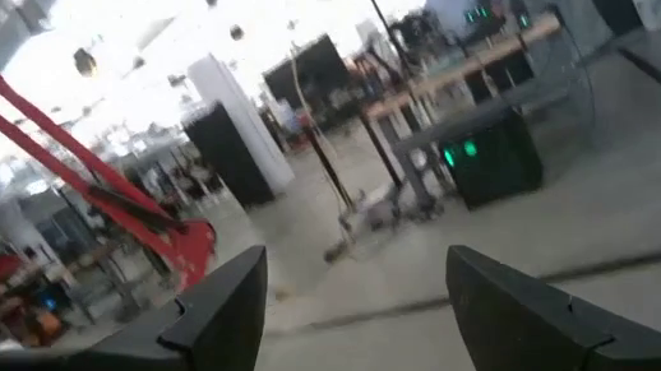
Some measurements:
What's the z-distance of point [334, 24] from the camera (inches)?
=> 161.8 in
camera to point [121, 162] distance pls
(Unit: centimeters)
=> 473.3 cm
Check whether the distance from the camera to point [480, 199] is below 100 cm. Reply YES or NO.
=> NO
